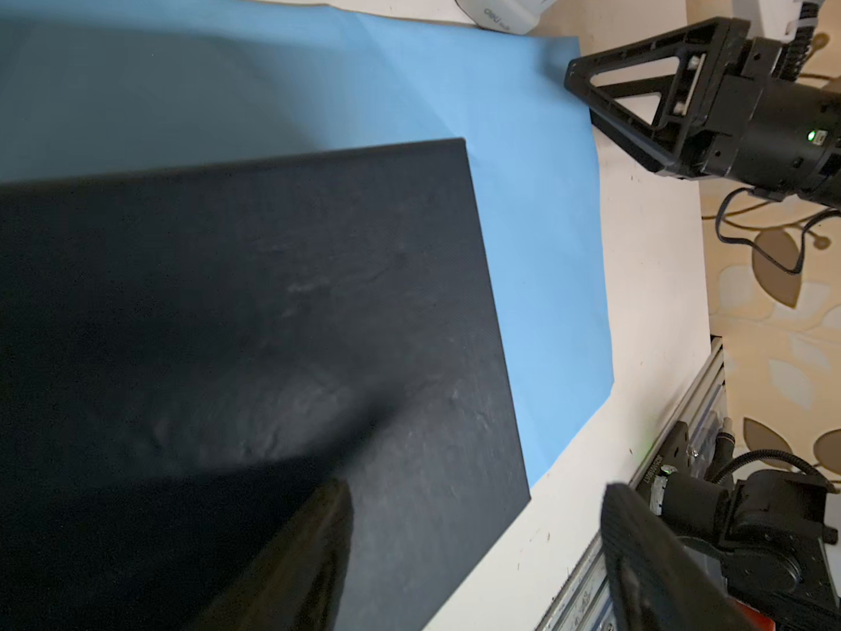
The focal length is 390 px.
left/right distance from the fingertips to the gift box at pixel x=222, y=328
In meters, please.
Left 0.05 metres.
How far into the scene is the gift box at pixel x=222, y=328, counting from the camera? In meters, please.
0.08 metres.
Should the arm shift up or down, in the image from its camera, to be aimed at the gift box at pixel x=222, y=328?
Up.
